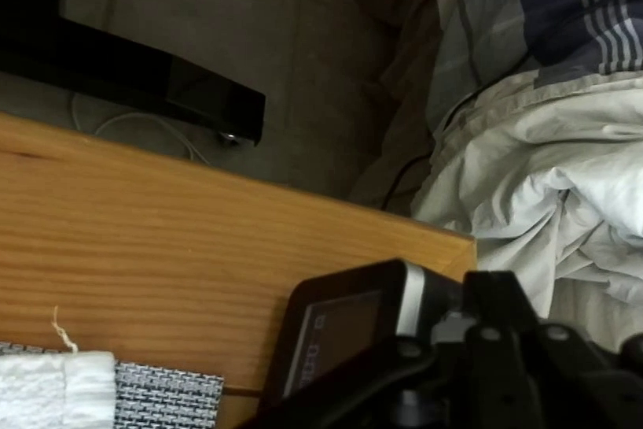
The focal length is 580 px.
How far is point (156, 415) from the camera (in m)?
0.183
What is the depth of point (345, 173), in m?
1.025
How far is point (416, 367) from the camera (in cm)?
11.5
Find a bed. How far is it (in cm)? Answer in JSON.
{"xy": [629, 189], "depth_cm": 41.3}
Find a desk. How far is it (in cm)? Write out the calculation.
Position in the image: (116, 269)
Opposite edges: (129, 361), (181, 160)
Apparent size = sqrt((181 - 129)^2 + (361 - 160)^2) = 208 px
Actual size ≈ 7.4 cm
Depth = focal length * actual size / apparent size = 580 * 7.4 / 208 = 20.6 cm
